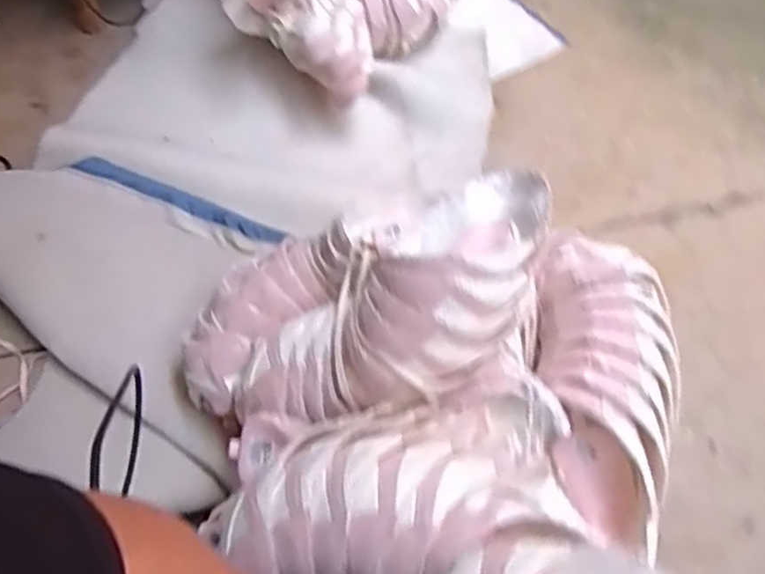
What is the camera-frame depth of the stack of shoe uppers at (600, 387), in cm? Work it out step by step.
Edge pixels: (613, 245), (613, 538)
Actual size parallel to the image plane ≈ 35.7 cm
Size in pixels = 538 − 245 = 293 px
Focal length ≈ 670 px
Depth = focal length × actual size / size in pixels = 670 × 35.7 / 293 = 81.6 cm
